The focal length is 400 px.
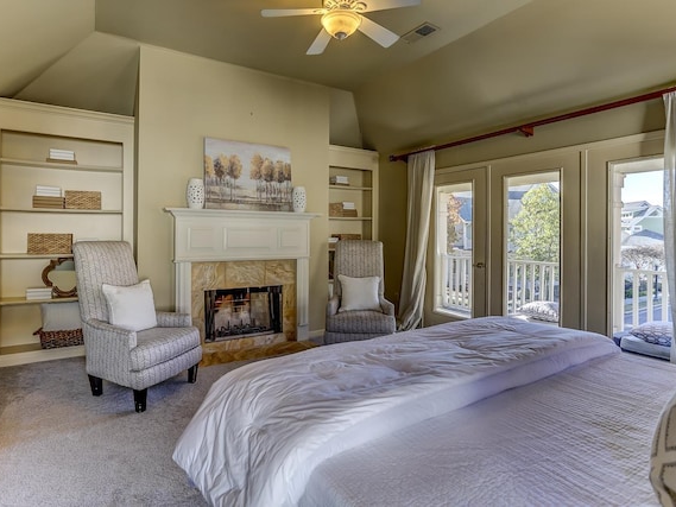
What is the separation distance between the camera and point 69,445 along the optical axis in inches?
88.3

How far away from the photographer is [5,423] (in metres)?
2.49

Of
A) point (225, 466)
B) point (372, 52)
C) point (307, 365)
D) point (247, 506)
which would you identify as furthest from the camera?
point (372, 52)

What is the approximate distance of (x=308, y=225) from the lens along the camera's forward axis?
460 centimetres

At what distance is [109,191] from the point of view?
169 inches

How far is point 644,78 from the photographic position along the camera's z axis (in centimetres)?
313

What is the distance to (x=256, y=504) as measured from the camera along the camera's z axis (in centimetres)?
107

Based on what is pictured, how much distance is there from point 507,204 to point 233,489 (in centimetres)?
379

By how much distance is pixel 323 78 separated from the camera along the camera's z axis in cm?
456

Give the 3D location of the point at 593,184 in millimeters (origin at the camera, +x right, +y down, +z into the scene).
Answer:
(2187, -591, 3502)

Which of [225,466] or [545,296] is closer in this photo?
[225,466]

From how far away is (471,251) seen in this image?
4.63 m

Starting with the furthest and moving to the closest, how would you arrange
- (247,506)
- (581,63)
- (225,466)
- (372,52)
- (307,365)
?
1. (372,52)
2. (581,63)
3. (307,365)
4. (225,466)
5. (247,506)

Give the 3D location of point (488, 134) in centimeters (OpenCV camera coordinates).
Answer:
(154, -122, 416)

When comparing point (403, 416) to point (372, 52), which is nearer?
point (403, 416)

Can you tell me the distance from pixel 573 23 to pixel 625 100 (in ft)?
2.37

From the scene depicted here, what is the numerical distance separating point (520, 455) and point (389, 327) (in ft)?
9.34

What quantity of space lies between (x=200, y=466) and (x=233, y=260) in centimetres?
290

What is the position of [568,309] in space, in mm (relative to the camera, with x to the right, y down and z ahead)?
(2096, 509, 3712)

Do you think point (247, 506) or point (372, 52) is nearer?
point (247, 506)

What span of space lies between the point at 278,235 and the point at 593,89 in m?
3.19

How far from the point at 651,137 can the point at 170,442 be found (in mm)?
4002

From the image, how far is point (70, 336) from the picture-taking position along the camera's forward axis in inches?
149
